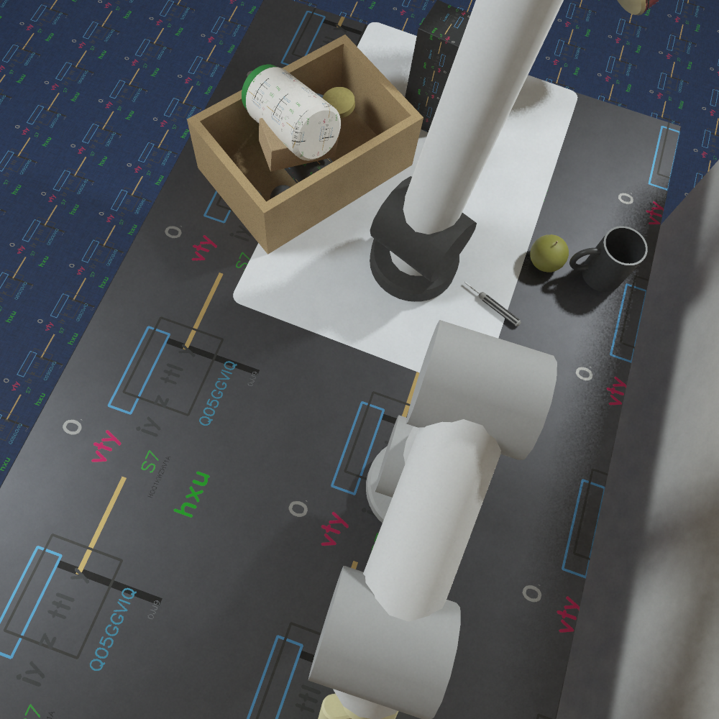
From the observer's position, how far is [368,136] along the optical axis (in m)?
1.210

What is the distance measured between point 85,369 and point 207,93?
1.351 metres

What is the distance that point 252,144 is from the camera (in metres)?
1.186

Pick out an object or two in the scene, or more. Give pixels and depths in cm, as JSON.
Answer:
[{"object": "cap", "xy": [341, 100], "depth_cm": 112.6}, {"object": "jar", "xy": [291, 111], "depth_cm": 99.0}]

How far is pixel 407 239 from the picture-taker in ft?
3.262

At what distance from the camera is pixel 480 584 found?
0.962 m

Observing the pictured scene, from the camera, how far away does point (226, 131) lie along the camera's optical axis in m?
1.116

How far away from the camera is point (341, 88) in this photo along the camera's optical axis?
113.3 cm

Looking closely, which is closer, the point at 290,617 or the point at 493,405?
the point at 493,405

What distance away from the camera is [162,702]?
0.883 m

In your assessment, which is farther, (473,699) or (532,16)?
(473,699)

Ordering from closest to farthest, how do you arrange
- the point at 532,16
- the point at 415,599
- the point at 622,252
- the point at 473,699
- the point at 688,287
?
the point at 415,599
the point at 532,16
the point at 473,699
the point at 622,252
the point at 688,287

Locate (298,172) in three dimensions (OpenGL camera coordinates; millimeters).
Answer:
(-98, 297, -1114)

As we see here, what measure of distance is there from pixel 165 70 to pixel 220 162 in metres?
1.288

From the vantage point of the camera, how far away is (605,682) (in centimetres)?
104.5

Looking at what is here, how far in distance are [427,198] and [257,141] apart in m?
0.403

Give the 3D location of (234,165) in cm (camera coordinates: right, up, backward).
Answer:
(-18.3, 28.5, -103.1)

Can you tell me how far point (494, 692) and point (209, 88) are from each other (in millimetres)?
1839
